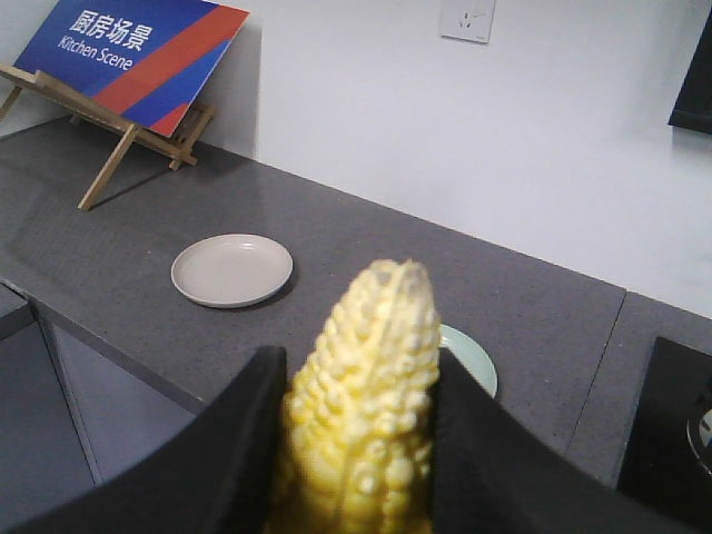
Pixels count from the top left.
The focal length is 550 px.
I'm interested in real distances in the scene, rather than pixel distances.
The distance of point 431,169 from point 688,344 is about 20.7 inches.
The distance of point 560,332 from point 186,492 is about 34.6 inches.
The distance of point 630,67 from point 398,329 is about 34.3 inches.
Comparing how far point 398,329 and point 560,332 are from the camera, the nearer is point 398,329.
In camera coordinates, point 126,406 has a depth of 34.7 inches.
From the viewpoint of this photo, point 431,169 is 42.6 inches away.
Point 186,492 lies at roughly 2.6 inches from the camera.
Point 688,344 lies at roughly 33.9 inches from the camera.
